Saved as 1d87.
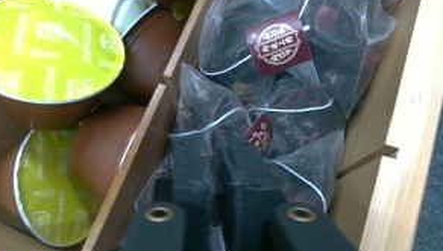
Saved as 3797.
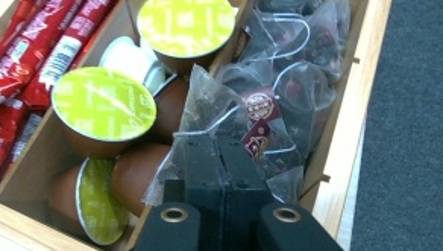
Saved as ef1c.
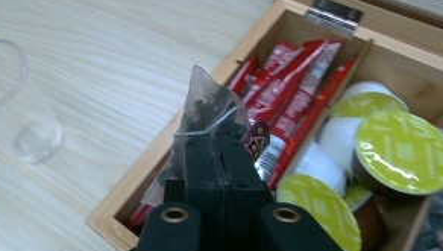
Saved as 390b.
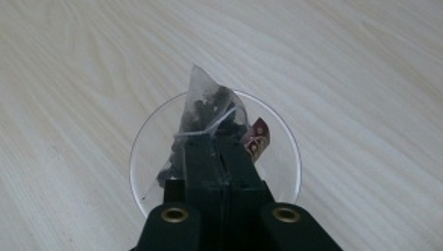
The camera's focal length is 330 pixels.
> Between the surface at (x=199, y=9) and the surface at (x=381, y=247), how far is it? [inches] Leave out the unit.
8.8
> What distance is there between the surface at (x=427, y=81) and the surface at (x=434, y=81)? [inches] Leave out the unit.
0.2
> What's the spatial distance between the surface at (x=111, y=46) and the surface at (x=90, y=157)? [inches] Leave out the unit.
3.8
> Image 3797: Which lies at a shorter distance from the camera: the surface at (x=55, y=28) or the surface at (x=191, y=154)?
surface at (x=191, y=154)
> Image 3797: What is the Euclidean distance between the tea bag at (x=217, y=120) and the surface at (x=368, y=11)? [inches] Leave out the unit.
4.6
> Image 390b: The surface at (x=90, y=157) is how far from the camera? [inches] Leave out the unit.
9.1
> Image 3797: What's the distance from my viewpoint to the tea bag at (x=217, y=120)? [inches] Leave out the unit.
5.9
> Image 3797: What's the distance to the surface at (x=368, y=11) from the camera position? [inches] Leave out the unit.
7.9
